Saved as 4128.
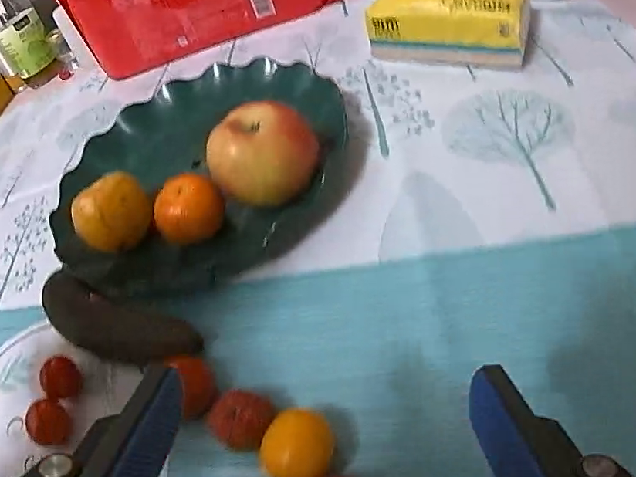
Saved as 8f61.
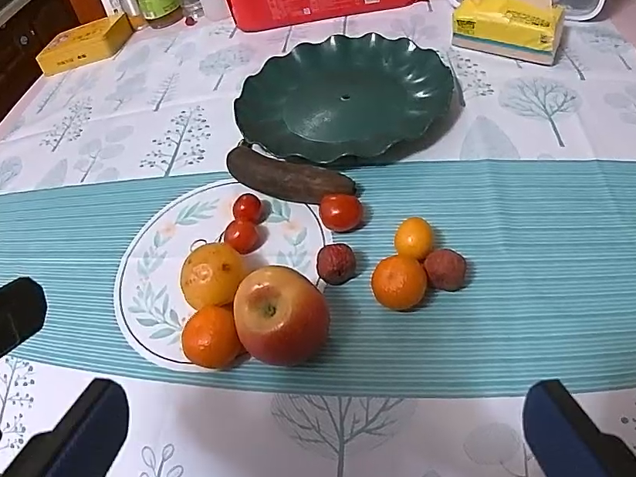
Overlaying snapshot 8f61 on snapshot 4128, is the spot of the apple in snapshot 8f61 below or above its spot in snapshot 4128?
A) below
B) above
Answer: A
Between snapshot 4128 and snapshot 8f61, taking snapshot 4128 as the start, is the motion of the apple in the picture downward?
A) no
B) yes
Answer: B
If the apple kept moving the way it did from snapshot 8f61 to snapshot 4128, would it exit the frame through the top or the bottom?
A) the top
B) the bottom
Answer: A
